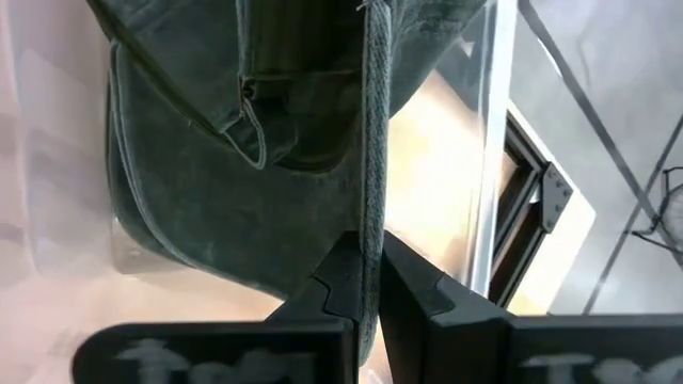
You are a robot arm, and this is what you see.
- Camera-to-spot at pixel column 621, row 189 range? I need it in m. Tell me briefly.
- It's 2.18 meters away.
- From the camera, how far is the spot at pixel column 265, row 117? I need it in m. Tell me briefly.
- 0.14 meters.
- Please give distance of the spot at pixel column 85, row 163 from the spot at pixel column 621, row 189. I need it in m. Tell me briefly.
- It comes to 2.77 meters.
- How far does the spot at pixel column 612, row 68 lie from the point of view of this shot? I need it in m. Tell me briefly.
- Somewhere near 1.92 meters.
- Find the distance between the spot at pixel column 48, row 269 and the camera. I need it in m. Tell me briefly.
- I'd say 0.22 meters.
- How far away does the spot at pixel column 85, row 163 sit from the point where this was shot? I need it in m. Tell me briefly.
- Somewhere near 0.22 meters.
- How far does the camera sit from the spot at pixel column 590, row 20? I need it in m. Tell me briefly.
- Around 1.78 meters.
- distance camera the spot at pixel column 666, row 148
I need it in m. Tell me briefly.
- That's 2.34 meters.
